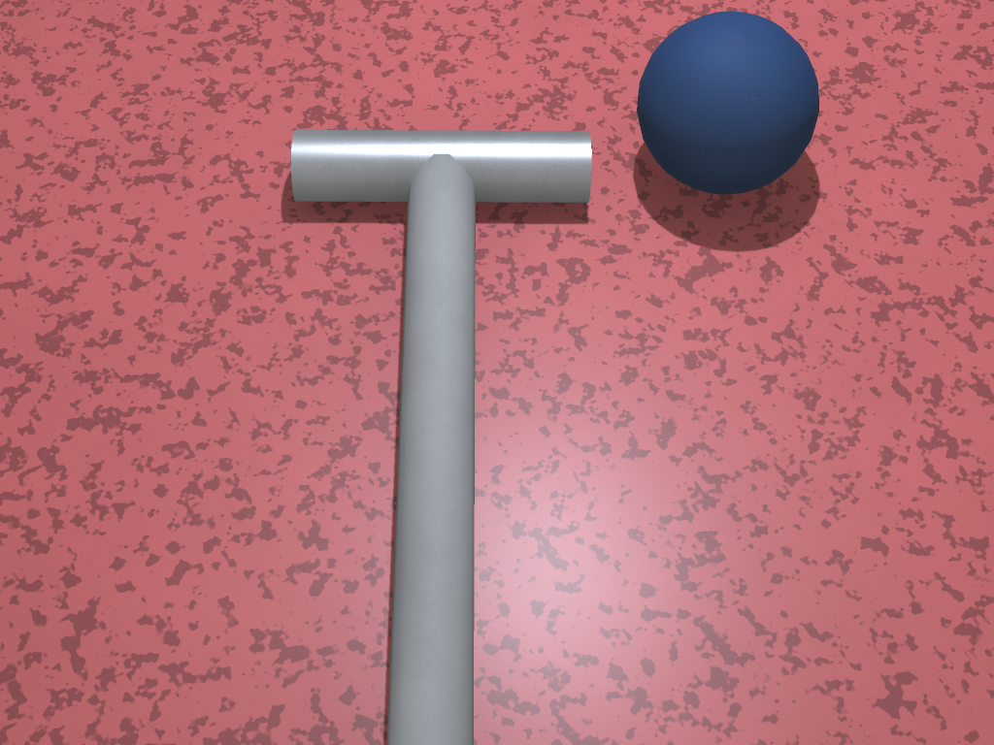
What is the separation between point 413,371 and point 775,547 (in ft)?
0.43

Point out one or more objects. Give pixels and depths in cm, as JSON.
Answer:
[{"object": "ball", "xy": [728, 103], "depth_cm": 53.2}]

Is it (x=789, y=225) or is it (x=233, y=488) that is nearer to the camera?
(x=233, y=488)

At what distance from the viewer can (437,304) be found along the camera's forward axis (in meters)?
0.52

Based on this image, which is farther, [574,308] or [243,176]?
[243,176]

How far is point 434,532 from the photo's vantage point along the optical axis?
0.47m

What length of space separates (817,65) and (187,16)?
262mm

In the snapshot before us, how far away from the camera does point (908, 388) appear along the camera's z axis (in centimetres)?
53.2

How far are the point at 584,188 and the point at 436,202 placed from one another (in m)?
0.06

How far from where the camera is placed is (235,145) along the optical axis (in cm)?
59.6

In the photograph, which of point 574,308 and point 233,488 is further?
point 574,308

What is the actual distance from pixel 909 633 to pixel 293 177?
26.8 centimetres

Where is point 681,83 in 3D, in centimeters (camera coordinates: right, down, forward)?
(6.5, -10.2, 53.8)

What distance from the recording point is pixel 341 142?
0.56m

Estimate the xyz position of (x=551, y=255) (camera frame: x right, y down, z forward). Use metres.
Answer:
(0.020, -0.043, 0.565)

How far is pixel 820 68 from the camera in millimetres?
624

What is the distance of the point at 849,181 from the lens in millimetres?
588

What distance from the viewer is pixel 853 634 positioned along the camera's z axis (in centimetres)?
47.7
